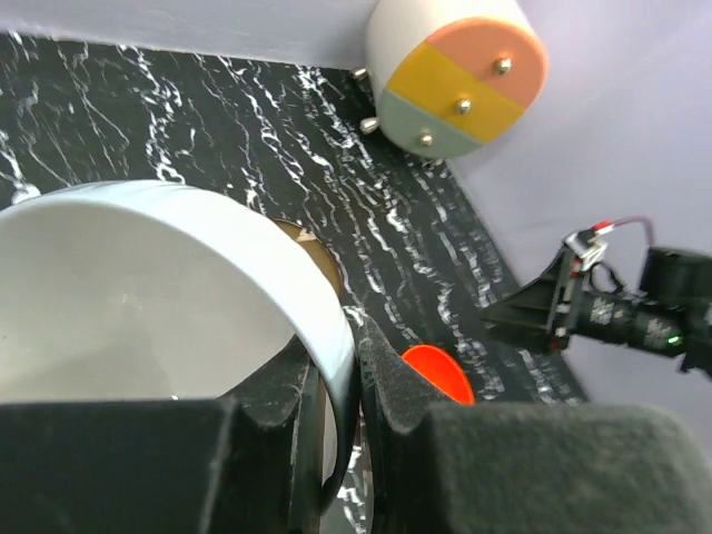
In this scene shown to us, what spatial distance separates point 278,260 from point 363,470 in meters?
0.369

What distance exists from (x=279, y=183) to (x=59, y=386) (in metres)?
0.412

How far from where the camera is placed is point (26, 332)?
0.139 metres

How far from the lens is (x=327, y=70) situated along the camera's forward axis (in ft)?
2.348

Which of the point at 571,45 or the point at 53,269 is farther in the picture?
the point at 571,45

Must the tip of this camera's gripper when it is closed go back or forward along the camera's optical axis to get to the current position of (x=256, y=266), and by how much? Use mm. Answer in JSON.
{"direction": "back", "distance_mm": 52}

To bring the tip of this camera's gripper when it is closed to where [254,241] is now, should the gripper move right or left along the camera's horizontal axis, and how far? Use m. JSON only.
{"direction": "left", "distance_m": 0.020}

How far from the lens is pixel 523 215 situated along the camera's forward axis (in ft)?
2.644

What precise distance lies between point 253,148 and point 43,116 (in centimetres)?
21.3

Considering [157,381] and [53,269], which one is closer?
[53,269]

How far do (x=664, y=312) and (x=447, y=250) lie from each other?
0.976 ft

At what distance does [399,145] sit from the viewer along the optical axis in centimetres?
69.7

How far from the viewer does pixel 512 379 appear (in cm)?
63.8

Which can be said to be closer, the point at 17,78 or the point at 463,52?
the point at 17,78

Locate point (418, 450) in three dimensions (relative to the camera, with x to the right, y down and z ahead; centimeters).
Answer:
(0.7, 1.7, 4.2)

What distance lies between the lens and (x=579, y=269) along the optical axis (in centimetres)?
49.6

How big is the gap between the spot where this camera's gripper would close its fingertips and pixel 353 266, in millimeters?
396

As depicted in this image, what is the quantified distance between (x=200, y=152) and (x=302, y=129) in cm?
17.3

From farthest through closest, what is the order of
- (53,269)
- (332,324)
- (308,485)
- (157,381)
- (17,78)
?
(17,78) → (157,381) → (53,269) → (332,324) → (308,485)

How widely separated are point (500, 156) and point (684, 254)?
0.415 meters

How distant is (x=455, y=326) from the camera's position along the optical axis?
0.613 m

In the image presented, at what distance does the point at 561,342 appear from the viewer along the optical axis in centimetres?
51.3

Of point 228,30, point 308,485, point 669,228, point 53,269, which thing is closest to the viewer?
point 308,485

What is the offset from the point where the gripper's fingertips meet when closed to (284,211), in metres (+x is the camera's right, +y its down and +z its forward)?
(-0.073, -0.087, 0.367)

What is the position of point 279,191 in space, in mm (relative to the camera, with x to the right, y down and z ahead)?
(-82, -94, 527)

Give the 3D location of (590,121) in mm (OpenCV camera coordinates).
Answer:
(395, -241, 704)

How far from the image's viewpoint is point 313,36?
2.120 feet
